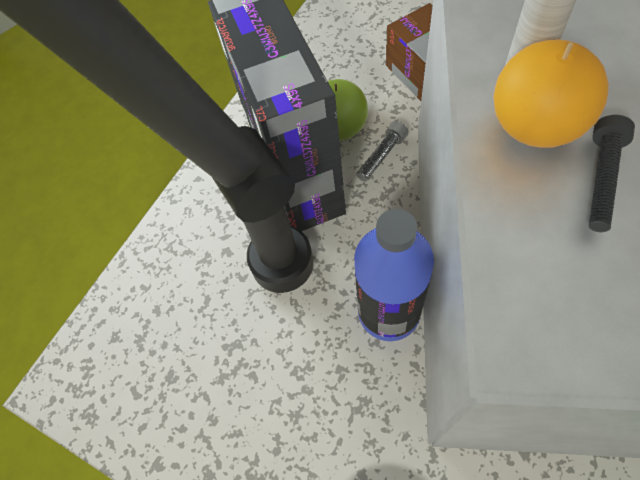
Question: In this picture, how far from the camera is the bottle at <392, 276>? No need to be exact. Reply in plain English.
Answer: Estimated at 405 millimeters.

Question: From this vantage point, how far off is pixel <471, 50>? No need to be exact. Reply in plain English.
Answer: I'd estimate 385 millimeters.

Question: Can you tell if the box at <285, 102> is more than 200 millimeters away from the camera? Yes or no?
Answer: Yes

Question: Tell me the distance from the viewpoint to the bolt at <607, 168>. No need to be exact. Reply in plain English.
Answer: Its depth is about 311 millimeters.

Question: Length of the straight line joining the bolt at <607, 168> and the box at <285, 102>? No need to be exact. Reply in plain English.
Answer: approx 243 millimeters

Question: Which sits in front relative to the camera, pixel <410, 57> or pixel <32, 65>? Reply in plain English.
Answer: Pixel <410, 57> is closer to the camera.

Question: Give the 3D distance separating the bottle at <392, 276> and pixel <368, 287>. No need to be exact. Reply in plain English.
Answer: Roughly 26 millimeters in a straight line.

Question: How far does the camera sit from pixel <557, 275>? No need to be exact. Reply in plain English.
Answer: Depth: 301 millimeters.

